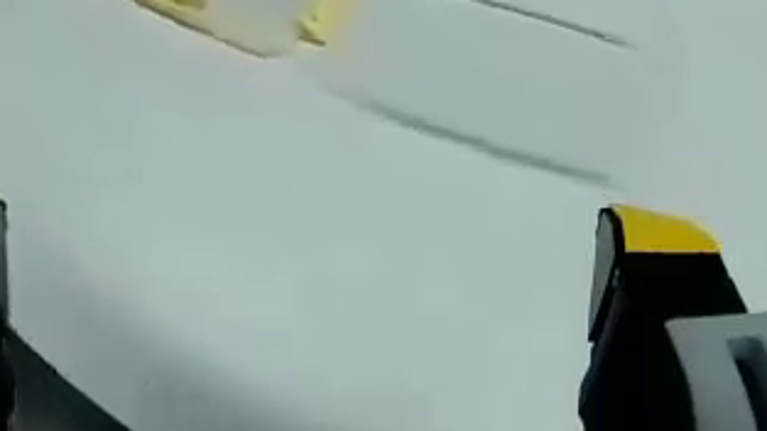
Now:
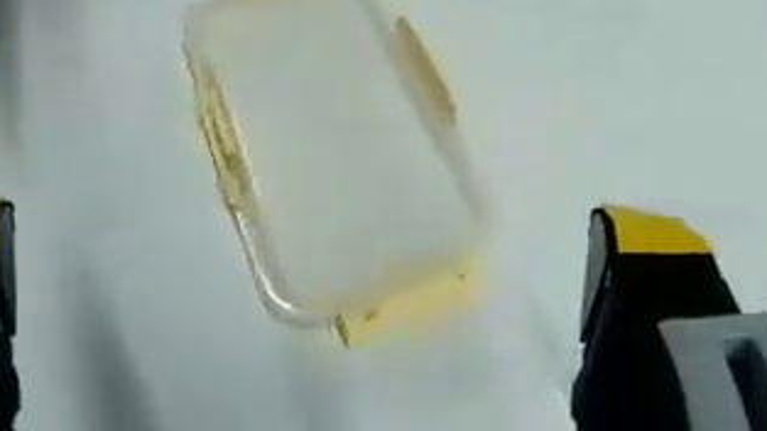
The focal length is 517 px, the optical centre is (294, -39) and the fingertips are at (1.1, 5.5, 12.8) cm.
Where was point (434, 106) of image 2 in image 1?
out of view
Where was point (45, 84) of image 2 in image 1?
[18, 66]
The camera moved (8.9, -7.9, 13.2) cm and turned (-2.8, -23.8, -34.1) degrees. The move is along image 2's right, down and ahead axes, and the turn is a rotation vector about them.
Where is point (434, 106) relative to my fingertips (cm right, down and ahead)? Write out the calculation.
Match in image 1: out of view, so can't triangulate
Estimated depth ~ 23.8 cm
Right of the camera ~ 6.8 cm
Down from the camera ~ 7.1 cm
Offset = (right, down, depth) - fingertips = (6.8, 7.1, 23.8) - (1.1, 5.5, 12.8) = (5.7, 1.6, 11.0) cm
Between the fingers? no
